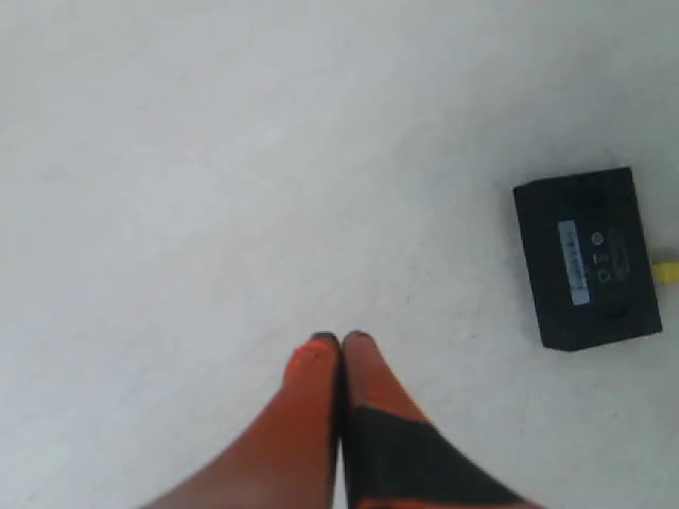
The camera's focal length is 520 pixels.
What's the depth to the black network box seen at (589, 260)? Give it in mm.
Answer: 248 millimeters
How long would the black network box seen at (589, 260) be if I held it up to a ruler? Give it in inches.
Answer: 3.2 inches
